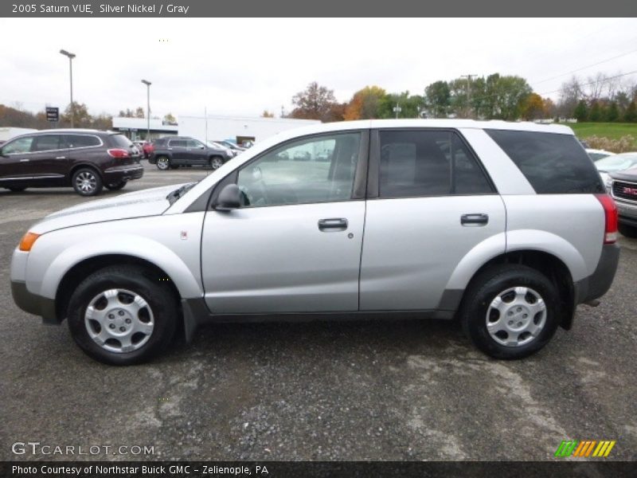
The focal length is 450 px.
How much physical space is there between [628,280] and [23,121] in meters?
81.1

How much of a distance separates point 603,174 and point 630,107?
2837 inches

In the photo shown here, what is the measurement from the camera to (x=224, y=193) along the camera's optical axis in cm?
296

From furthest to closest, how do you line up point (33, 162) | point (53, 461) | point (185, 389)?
point (33, 162) > point (185, 389) > point (53, 461)

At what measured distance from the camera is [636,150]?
3534 cm

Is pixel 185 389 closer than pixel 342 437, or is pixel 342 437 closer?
pixel 342 437

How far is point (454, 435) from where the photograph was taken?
8.20 ft

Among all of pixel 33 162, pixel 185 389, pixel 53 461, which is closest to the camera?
pixel 53 461

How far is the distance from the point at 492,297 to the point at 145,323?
2.44 metres

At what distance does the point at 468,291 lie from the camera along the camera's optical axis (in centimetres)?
327

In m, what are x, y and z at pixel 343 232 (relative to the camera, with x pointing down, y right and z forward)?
(-0.05, 0.17, 3.05)

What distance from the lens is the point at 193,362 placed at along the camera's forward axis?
328 cm

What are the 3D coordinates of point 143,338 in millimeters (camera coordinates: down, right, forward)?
(698, -1231, 3178)

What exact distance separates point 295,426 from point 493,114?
279 ft

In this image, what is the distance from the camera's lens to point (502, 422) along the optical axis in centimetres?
262

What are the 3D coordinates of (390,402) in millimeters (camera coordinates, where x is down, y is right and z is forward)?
(1014, 447, 2797)

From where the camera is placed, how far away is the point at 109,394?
9.42 feet

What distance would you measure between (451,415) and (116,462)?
1855 millimetres

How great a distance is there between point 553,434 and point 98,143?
12.3m

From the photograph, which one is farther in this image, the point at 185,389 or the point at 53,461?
the point at 185,389

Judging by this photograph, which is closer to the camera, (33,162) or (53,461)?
(53,461)

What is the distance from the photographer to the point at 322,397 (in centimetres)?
285

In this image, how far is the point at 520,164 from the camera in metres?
3.26
